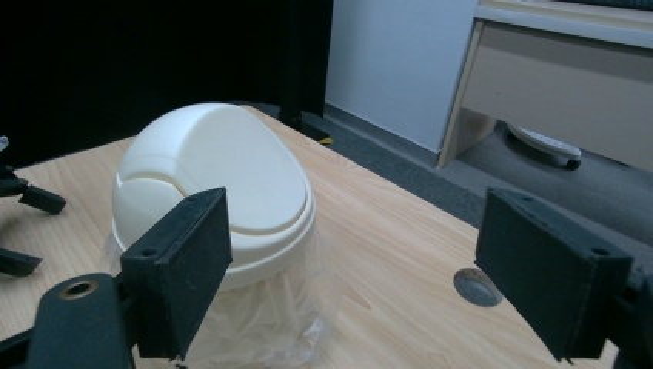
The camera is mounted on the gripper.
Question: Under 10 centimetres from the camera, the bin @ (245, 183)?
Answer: No.

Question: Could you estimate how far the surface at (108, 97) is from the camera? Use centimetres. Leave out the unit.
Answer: 118.5

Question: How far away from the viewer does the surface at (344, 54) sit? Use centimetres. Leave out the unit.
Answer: 173.1

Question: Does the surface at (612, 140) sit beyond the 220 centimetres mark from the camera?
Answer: No.

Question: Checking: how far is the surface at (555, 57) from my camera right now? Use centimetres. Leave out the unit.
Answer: 111.1

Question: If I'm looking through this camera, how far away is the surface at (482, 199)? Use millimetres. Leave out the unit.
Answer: 1435

